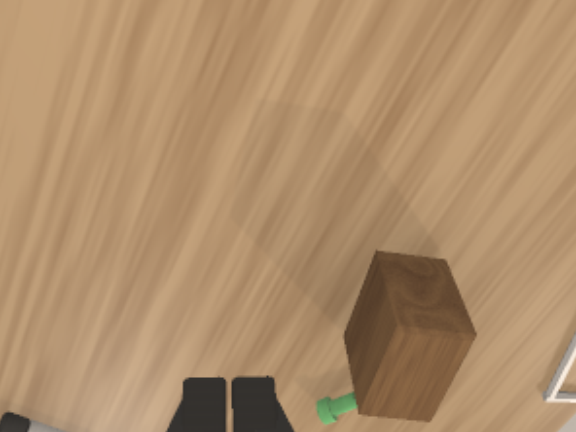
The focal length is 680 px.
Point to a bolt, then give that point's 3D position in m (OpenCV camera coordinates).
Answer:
[335, 407], at (0.015, 0.060, 0.224)

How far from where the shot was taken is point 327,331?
210 millimetres

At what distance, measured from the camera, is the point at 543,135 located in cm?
17.2

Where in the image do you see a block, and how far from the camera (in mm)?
[405,337], 169 mm

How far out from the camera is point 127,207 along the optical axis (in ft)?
0.575

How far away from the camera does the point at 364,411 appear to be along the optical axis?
0.187 metres
